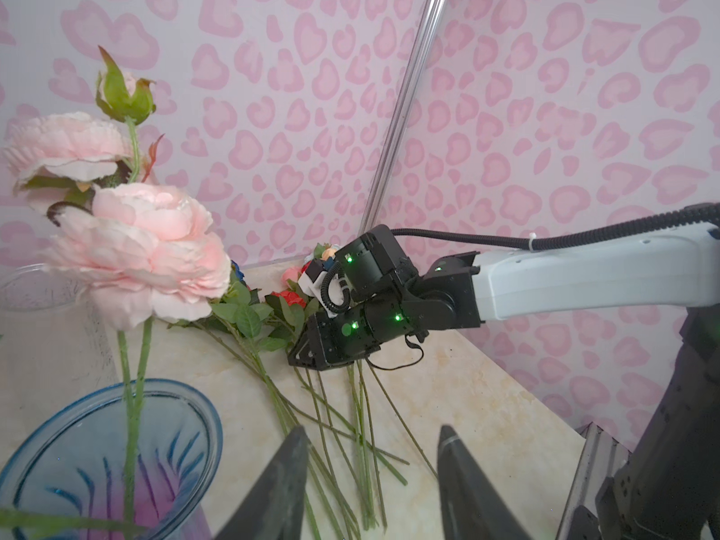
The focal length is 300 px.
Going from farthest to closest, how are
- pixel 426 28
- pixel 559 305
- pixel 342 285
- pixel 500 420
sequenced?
1. pixel 426 28
2. pixel 500 420
3. pixel 342 285
4. pixel 559 305

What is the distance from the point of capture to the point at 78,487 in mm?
188

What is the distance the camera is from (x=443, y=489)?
3.40 inches

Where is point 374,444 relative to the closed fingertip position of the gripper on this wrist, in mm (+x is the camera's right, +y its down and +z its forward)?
(20, 190, 353)

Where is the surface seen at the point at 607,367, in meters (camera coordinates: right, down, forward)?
(0.509, 0.187, 0.602)

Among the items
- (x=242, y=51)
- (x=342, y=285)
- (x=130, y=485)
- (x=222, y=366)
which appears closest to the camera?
(x=130, y=485)

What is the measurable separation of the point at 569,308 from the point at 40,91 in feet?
2.165

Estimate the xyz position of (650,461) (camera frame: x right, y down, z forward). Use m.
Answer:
(0.274, 0.169, 0.276)

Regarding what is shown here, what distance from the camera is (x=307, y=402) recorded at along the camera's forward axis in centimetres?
48.1

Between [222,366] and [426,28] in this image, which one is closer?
[222,366]

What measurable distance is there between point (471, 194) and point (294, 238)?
1.528 ft

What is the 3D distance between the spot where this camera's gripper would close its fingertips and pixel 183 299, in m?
0.121

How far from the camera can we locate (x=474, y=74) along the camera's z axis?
0.687 meters

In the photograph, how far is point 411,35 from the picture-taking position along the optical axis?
2.380 ft

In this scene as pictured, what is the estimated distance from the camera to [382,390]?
54.3 cm

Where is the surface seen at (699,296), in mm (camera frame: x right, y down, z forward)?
(243, 17, 207)

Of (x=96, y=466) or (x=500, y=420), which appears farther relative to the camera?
(x=500, y=420)

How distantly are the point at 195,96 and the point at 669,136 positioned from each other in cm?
79.7

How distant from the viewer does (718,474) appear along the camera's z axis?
238 millimetres

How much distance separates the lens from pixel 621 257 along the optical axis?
22.3 centimetres

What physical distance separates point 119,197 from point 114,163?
0.079 m

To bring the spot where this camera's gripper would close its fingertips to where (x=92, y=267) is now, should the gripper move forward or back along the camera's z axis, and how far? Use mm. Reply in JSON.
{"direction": "forward", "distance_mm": 44}

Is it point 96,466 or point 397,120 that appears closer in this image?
point 96,466

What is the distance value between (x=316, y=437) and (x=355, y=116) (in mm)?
653

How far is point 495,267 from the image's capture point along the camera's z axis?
0.892 feet

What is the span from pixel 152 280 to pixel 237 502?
1.086 ft

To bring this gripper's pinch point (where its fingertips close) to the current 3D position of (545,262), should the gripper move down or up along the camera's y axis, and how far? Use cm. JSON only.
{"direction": "up", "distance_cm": 5.7}
